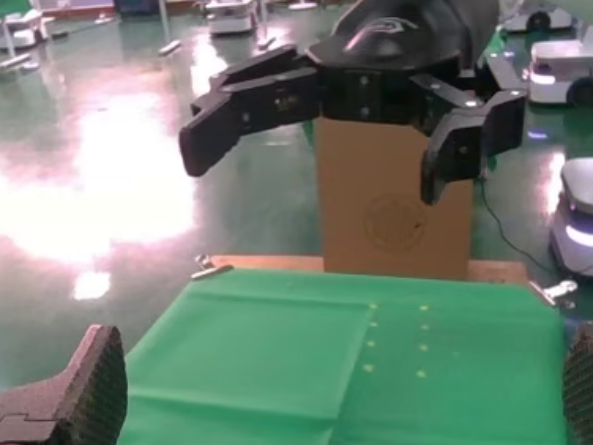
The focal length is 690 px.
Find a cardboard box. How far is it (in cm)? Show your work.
Location: (398, 237)
Endpoints: (319, 195), (472, 203)
Size in the image = √((472 - 319)² + (203 - 195)²) = 153 px
True size ≈ 40.4 cm
Depth = focal length × true size / size in the image = 690 × 40.4 / 153 = 182.2 cm
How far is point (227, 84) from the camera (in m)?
0.33
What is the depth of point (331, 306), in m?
1.05
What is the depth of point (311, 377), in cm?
90.7
